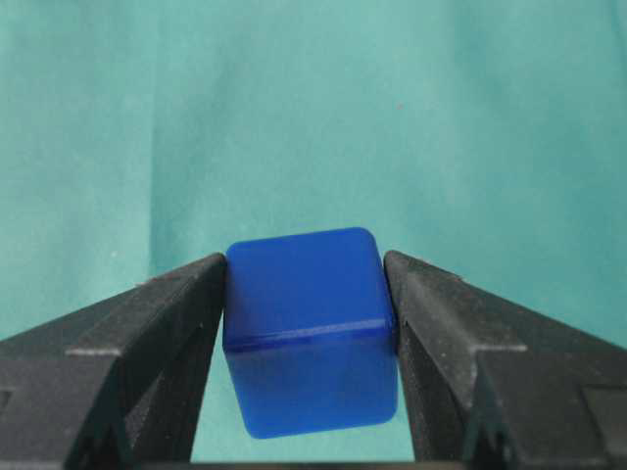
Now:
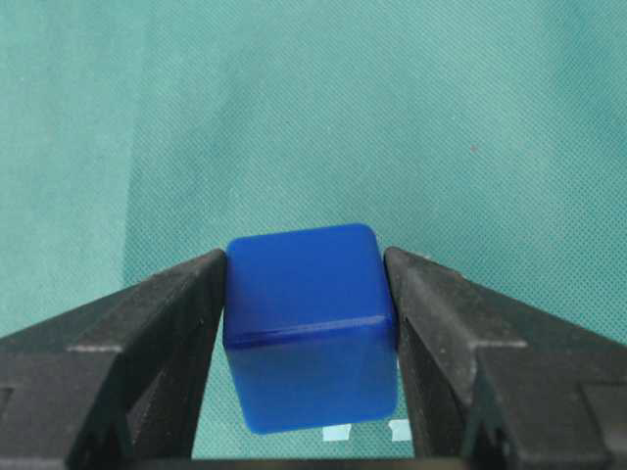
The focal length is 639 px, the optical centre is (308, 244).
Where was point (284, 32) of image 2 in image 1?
[262, 27]
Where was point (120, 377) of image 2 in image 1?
on the gripper
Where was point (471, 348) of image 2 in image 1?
on the gripper
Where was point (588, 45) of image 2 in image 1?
[480, 38]
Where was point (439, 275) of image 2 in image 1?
on the gripper
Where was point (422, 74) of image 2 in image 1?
[364, 58]
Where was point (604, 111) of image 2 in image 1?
[491, 84]
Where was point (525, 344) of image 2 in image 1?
on the gripper
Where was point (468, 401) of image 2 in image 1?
on the gripper
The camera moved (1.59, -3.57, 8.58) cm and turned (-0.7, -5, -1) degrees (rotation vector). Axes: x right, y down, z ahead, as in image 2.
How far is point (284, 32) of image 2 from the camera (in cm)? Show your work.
Match in image 1: (262, 27)
Lens distortion: small
Without the rotation = (262, 27) rotated by (0.7, 5, 1) degrees = (322, 18)
Parallax in x = 322 − 284 = 38 px
Pixels from centre = 322 − 308 = 14 px
Depth = (focal length × move right − pixels from centre × move ahead) / parallax = (639 × 1.59 − 14 × 8.58) / 38 = (1016.01 − 120.12) / 38 = 895.89 / 38 = 23.6 cm
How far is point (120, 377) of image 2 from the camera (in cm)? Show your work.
Match in image 1: it moves with the camera, so can't triangulate
Estimated depth ≈ 8.8 cm
